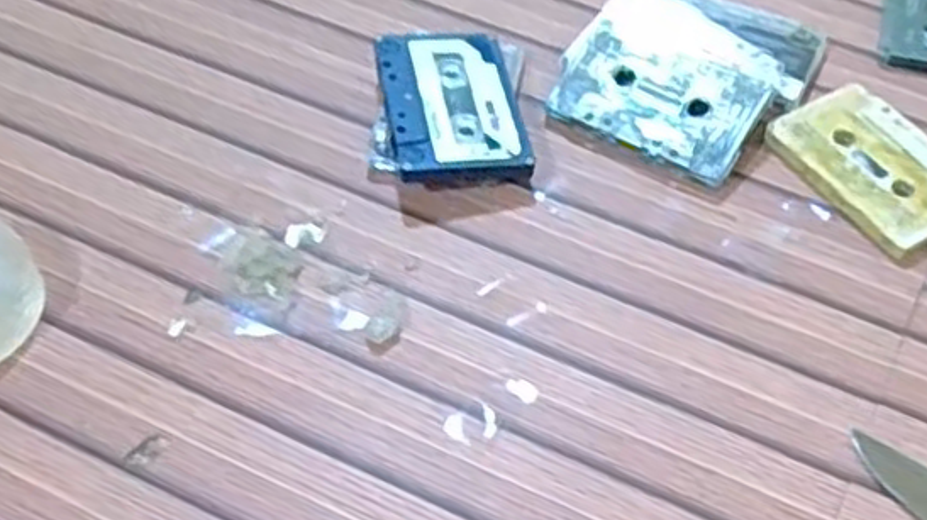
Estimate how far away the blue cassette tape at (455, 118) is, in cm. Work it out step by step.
Opposite edges: (381, 114), (522, 115)
Physical size ≈ 6.9 cm
Size in pixels = sqrt((522 - 381)^2 + (115 - 114)^2) = 141 px
Focal length ≈ 1050 px
Depth = focal length * physical size / size in pixels = 1050 * 6.9 / 141 = 51.4 cm
